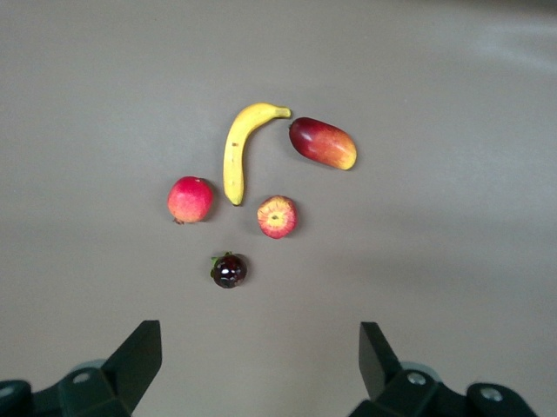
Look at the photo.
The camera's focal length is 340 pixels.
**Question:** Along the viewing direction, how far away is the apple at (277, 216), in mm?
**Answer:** 554

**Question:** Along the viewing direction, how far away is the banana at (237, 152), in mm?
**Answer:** 578

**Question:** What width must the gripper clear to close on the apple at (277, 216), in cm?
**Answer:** 6.5

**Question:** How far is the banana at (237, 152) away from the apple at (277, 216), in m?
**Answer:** 0.132

